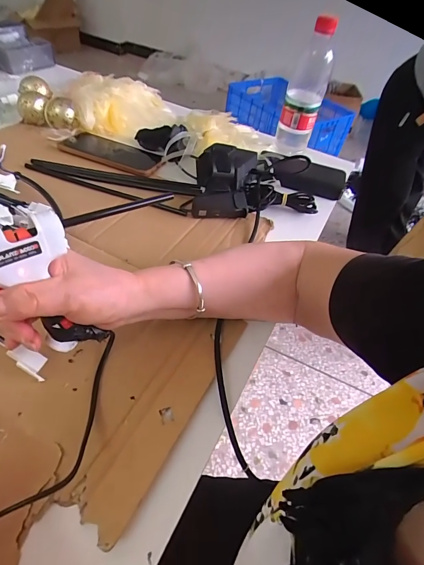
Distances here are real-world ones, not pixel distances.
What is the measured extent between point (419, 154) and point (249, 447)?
3.986ft

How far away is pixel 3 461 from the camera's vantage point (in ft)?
0.807

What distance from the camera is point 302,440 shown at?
1.054 meters

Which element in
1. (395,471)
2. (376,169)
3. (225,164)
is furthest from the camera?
(376,169)

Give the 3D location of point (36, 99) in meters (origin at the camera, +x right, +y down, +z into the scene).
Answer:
(-0.322, -0.335, 0.606)

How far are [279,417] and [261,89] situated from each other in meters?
2.129

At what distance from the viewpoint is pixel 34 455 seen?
252 millimetres

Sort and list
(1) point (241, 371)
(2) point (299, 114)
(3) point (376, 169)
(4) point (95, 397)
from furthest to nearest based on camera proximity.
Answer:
(3) point (376, 169)
(2) point (299, 114)
(1) point (241, 371)
(4) point (95, 397)

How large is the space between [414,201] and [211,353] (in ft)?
5.193

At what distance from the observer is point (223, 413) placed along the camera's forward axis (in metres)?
0.296

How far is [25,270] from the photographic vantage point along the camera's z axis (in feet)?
0.713

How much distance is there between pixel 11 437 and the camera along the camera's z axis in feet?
0.847

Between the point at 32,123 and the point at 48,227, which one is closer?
the point at 48,227

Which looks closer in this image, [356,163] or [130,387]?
[130,387]

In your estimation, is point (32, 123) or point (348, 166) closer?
point (32, 123)

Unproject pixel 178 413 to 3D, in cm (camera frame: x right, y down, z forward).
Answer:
(-2.9, 11.3, 28.5)

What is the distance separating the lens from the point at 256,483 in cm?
47.2

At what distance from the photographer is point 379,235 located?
1.526 m

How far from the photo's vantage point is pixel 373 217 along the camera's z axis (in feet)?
4.753

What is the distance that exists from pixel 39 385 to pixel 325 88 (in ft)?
2.017

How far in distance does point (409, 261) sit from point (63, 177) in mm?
477

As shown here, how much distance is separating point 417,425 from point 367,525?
69 millimetres

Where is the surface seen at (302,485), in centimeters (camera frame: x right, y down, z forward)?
(6.8, 15.3, 24.8)
